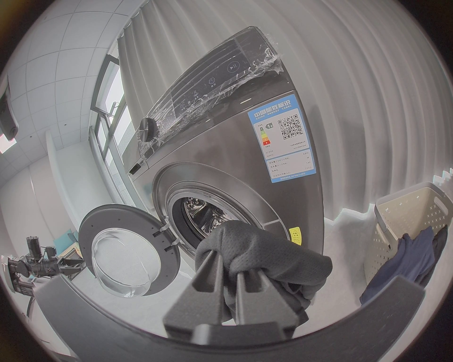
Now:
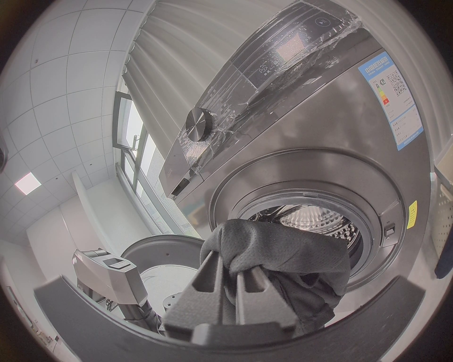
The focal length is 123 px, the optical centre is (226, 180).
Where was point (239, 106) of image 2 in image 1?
[167, 126]
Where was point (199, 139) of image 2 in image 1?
[145, 141]
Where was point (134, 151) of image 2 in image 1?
[110, 117]
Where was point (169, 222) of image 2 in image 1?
[132, 195]
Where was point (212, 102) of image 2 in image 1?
[156, 117]
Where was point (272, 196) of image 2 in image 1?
[186, 190]
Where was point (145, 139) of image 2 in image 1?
[123, 108]
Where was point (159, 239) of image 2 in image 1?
[113, 207]
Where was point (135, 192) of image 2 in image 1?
[104, 160]
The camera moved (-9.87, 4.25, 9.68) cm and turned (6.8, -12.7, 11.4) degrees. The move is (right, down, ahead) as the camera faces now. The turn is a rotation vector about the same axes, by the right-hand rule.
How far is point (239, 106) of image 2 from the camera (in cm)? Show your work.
Match in image 1: (167, 126)
Lens distortion: too large to triangulate
Depth ≈ 15.0 cm
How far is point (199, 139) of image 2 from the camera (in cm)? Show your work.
Match in image 1: (145, 141)
Lens distortion: too large to triangulate
Depth ≈ 19.6 cm
